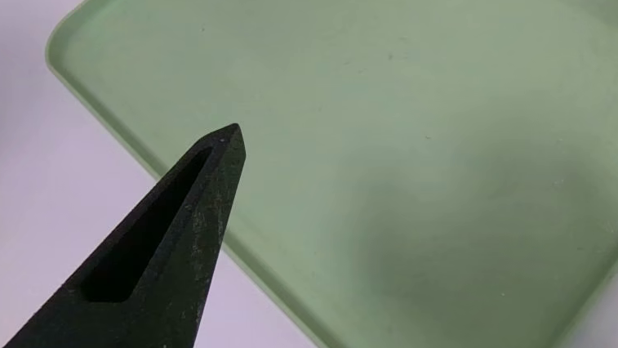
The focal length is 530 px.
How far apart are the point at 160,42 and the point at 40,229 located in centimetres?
13.9

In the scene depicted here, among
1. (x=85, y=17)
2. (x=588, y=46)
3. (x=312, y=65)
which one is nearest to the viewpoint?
(x=588, y=46)

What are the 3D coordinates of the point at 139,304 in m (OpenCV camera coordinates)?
(-0.023, 0.018, 0.079)

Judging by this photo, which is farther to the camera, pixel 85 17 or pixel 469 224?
pixel 85 17

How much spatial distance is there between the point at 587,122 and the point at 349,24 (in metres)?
0.155

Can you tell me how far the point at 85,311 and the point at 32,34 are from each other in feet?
1.345

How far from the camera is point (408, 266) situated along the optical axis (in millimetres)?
248

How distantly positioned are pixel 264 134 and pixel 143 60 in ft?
0.382

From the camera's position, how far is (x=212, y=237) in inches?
4.26

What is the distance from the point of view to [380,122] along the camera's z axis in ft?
0.946

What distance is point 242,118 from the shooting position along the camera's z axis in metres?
0.322

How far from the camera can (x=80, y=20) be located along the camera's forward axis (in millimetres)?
408

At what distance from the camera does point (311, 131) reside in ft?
0.989

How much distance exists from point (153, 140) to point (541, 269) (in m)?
0.235

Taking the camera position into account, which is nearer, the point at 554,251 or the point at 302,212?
the point at 554,251

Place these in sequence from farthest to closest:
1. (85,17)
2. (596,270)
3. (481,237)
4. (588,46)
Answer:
1. (85,17)
2. (588,46)
3. (481,237)
4. (596,270)

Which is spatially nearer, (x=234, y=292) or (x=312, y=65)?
(x=234, y=292)

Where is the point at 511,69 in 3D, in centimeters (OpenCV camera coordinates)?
(11.0, -5.7, 27.5)

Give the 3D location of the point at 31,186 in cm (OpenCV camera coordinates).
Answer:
(-16.8, 0.7, 35.7)

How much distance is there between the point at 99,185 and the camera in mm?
339

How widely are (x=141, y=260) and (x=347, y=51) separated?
0.811ft

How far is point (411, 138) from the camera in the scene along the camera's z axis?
27.7 cm

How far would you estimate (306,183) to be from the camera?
0.288 m
